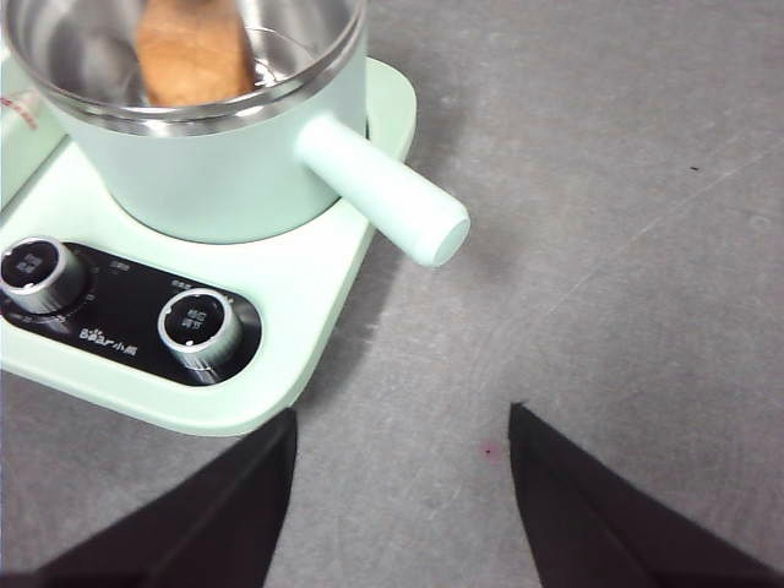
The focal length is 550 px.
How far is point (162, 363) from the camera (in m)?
0.26
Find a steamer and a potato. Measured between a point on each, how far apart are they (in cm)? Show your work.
Steamer: at (221, 172), depth ≈ 24.8 cm
Potato: at (191, 55), depth ≈ 24.4 cm
Offset in the image plane ≈ 5.2 cm
Depth offset = 24.8 - 24.4 = 0.4 cm
Distance = sqrt(offset in the image plane^2 + depth offset^2) = sqrt(5.2^2 + 0.4^2) = 5.2 cm
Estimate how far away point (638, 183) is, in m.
0.40
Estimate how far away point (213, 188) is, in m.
0.26
